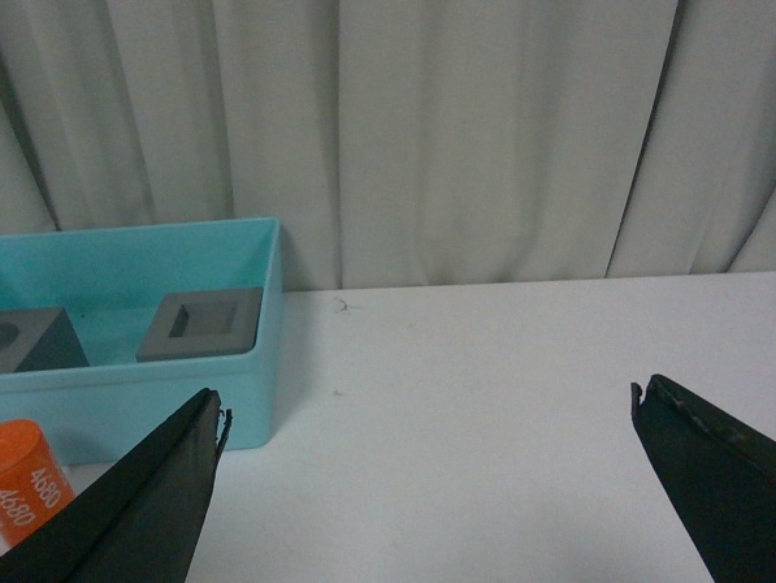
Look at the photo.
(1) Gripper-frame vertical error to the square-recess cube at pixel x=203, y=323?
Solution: 18.9 cm down
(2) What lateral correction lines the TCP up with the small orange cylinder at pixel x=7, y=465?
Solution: 22.8 cm to the left
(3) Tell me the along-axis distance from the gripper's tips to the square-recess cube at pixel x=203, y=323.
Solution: About 29.1 cm
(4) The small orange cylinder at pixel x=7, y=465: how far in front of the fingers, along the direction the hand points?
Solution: About 13.6 cm
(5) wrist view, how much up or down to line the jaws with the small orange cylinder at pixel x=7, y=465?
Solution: 18.6 cm down
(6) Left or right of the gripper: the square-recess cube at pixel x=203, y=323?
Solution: Left
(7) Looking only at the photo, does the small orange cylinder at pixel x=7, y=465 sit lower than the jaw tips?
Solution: Yes
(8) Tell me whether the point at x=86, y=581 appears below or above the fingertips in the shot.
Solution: Below
